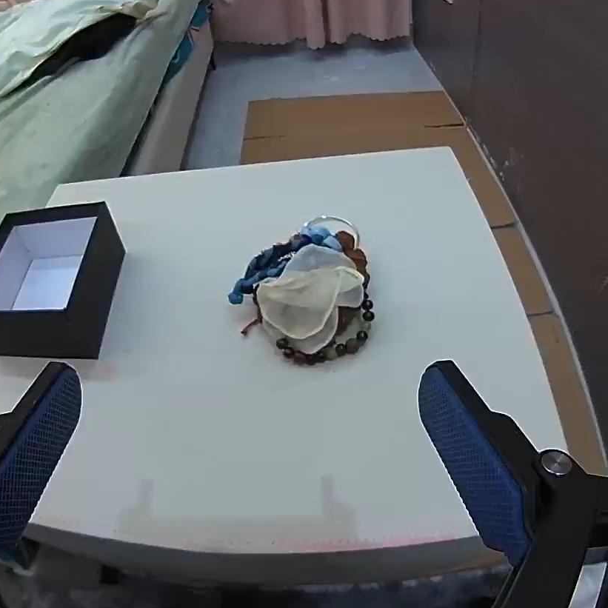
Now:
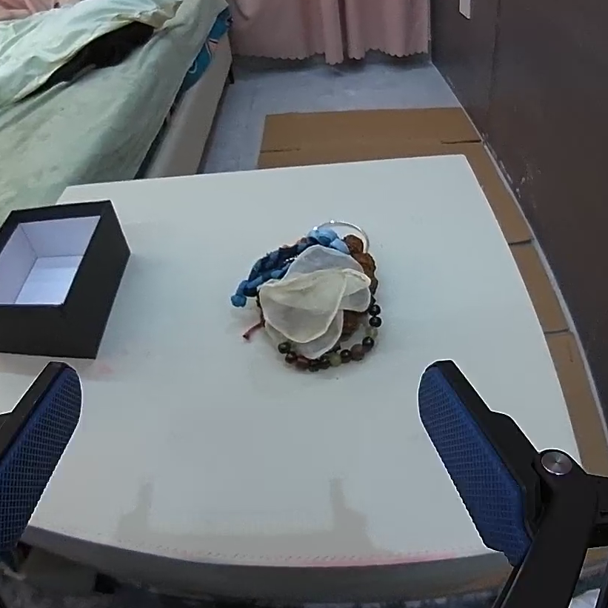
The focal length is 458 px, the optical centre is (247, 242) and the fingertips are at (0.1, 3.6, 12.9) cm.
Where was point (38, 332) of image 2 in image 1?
[41, 336]
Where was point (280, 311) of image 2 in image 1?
[277, 309]
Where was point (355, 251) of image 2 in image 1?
[347, 247]
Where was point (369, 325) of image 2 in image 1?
[362, 319]
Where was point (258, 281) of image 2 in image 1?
[255, 279]
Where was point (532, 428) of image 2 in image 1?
[529, 427]
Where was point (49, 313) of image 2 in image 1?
[53, 318]
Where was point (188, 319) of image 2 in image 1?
[185, 316]
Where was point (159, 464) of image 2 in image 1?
[159, 460]
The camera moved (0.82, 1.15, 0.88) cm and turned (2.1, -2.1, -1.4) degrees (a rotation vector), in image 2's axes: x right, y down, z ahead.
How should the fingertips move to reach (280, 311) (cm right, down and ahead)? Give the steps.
Match in image 1: (277, 309)
Lens distortion: small
With the camera's turn undone = (277, 309) rotated by (-2.1, 2.1, 1.4) degrees = (292, 327)
Shift in y = 327 - 311 = 16 px
Pixels from centre = 327 - 242 = 85 px
Depth = (focal length * move down - pixels from centre * move ahead) / shift = (458 * 1.15 - 85 * 0.88) / 16 = (526.7 - 74.8) / 16 = 451.9 / 16 = 28.2 cm
Right of the camera = (x - centre x) * depth / focal length = (280 - 247) * 28.2 / 458 = 2.0 cm
Down from the camera = (y - centre y) * depth / focal length = (311 - 242) * 28.2 / 458 = 4.2 cm
From the fingertips = (right, down, depth) - fingertips = (2.0, 4.2, 28.2) - (0.1, 3.6, 12.9) = (1.9, 0.6, 15.3) cm
Between the fingers? no
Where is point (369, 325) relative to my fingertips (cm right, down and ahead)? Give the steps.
Match in image 1: (362, 319)
Lens distortion: small
With the camera's turn undone = (362, 319) rotated by (-2.1, 2.1, 1.4) degrees = (379, 340)
Shift in y = 340 - 325 = 15 px
Pixels from centre = 340 - 242 = 98 px
Depth = (focal length * move down - pixels from centre * move ahead) / shift = (458 * 1.15 - 98 * 0.88) / 15 = (526.7 - 86.24) / 15 = 440.46 / 15 = 29.4 cm
Right of the camera: about 8.1 cm
Down from the camera: about 5.5 cm
From the fingertips = (right, down, depth) - fingertips = (8.1, 5.5, 29.4) - (0.1, 3.6, 12.9) = (8.0, 1.9, 16.5) cm
Between the fingers? no
